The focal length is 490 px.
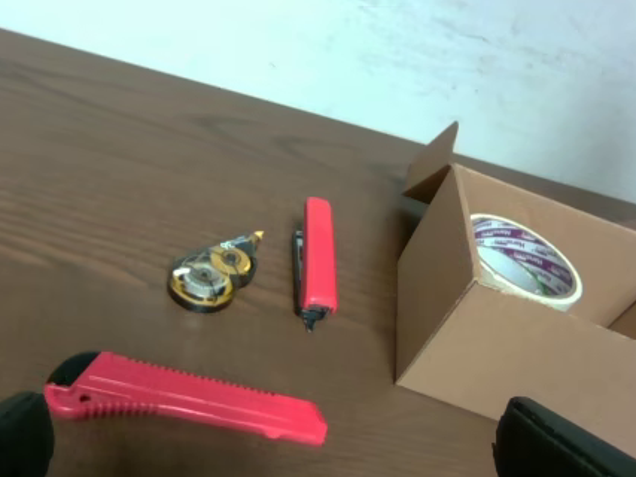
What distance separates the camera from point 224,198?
41.2 cm

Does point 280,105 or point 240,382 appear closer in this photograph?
point 240,382

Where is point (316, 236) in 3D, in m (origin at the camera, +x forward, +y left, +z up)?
(0.348, 0.002, 0.001)

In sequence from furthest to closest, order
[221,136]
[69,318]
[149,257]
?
[221,136] > [149,257] > [69,318]

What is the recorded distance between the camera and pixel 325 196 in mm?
471

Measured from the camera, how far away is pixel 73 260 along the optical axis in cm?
30.4

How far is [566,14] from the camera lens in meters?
0.565

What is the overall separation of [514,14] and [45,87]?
506mm

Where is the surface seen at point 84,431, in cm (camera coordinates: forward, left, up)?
(22.5, 11.5, -9.5)

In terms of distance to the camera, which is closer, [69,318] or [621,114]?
[69,318]

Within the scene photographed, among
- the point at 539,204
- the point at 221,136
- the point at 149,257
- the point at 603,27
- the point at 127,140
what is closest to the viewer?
the point at 149,257

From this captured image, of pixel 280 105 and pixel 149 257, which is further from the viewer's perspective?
pixel 280 105

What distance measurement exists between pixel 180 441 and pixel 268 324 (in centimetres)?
10.1

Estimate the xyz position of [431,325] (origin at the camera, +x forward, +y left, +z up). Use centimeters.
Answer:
(29.2, -6.6, -5.2)

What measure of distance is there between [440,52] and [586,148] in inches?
9.83

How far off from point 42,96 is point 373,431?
1.368 feet

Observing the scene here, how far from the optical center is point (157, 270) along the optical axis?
1.059ft

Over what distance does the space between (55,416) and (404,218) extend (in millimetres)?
356

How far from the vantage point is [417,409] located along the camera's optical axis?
0.309m

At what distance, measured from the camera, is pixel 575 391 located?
0.284 meters

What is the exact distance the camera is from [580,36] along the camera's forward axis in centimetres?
58.3

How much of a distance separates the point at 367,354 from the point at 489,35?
0.424 m

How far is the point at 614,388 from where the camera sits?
27.8 cm
